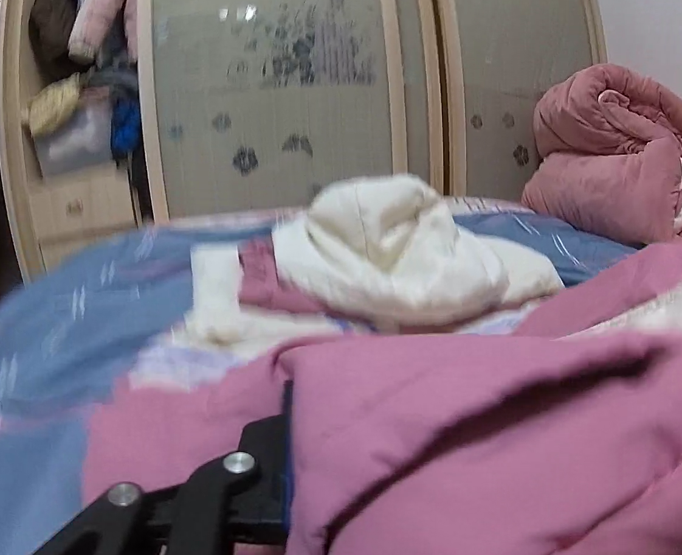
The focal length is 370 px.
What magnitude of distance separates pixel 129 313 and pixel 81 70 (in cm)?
122.4

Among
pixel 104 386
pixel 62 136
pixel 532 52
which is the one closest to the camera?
pixel 104 386

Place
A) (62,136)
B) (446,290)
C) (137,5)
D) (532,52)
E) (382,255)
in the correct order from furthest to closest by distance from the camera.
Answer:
(532,52) → (62,136) → (137,5) → (382,255) → (446,290)

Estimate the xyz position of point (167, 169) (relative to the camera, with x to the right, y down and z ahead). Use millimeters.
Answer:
(-536, -345, 1043)

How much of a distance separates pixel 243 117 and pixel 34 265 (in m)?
0.945

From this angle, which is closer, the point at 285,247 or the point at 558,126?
the point at 285,247

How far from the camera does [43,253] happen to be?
107.2 cm

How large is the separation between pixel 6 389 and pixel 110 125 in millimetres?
1051

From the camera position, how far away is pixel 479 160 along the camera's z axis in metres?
1.236

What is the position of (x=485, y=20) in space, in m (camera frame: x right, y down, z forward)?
(0.549, -0.938, 1.051)

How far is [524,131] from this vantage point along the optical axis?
48.25 inches

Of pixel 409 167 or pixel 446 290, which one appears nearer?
pixel 446 290

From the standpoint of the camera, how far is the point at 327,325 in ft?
1.193

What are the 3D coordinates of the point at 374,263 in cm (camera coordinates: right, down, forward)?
(3.8, -1.6, 41.3)

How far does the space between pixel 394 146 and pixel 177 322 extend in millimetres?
998

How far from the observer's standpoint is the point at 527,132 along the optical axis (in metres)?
1.230

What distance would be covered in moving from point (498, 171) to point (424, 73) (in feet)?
1.453

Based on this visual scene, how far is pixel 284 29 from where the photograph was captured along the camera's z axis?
967 millimetres

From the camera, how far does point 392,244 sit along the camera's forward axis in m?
0.424

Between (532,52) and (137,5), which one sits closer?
(137,5)

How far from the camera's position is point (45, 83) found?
96.3cm

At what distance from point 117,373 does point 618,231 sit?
1.005 meters

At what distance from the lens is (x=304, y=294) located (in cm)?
37.8
